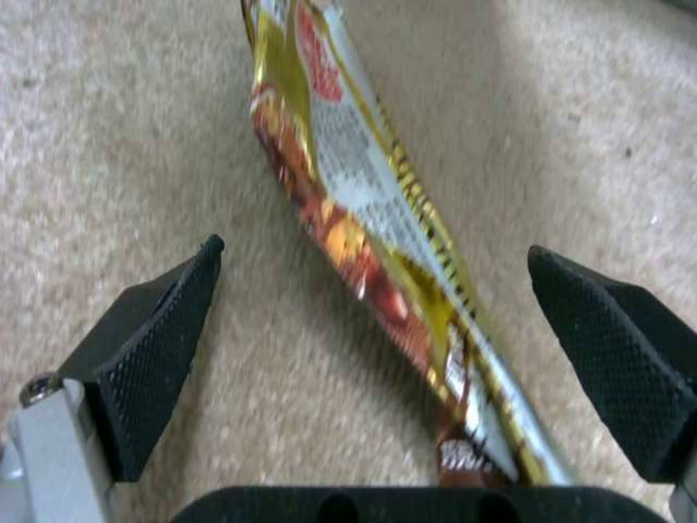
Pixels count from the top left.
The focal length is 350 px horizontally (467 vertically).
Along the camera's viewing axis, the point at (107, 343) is 7.6 centimetres out.
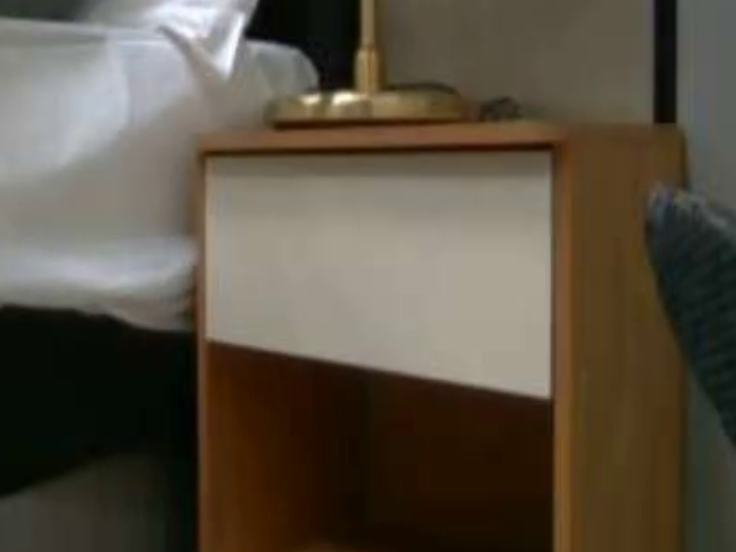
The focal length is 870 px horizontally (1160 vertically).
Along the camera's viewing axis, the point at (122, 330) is 87.5 centimetres out.
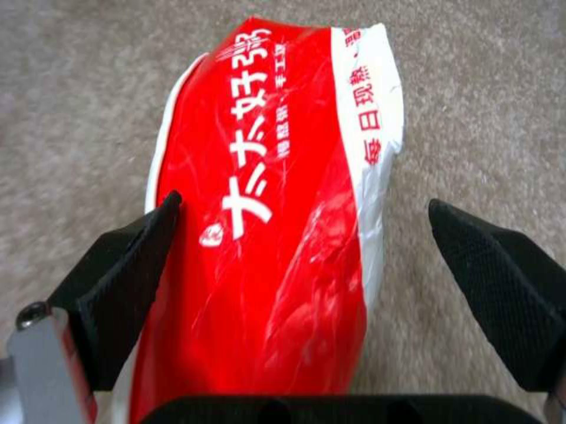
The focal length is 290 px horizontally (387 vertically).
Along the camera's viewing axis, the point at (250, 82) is 12.9 centimetres out.
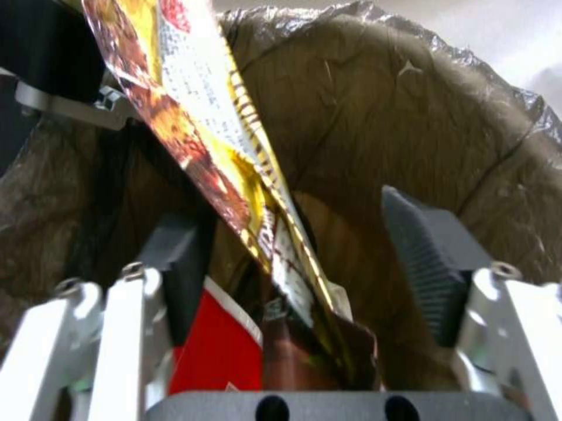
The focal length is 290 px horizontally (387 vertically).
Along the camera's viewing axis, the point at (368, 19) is 17.7 centimetres out.
